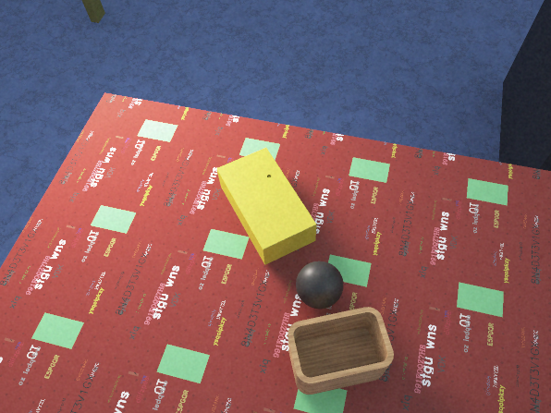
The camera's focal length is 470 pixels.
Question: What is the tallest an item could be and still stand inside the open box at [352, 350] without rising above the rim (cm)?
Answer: 5.5 cm.

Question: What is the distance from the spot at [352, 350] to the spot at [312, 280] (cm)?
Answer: 9.5 cm.

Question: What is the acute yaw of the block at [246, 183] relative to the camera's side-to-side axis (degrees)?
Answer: 63°.

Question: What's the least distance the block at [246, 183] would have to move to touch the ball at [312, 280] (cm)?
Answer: 3.9 cm.

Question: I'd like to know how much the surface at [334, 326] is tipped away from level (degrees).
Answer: 90°.

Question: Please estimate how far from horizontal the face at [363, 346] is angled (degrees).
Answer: 0°.

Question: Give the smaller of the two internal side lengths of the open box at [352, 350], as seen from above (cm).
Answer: 5.5 cm.

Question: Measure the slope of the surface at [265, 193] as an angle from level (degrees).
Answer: 0°.

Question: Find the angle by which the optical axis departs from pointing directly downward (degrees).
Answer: 33°.

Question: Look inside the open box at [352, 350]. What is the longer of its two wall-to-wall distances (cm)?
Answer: 9.1 cm.

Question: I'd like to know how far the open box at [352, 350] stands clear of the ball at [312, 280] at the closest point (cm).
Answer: 2.1 cm.

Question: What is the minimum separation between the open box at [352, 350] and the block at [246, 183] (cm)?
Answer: 10.5 cm.

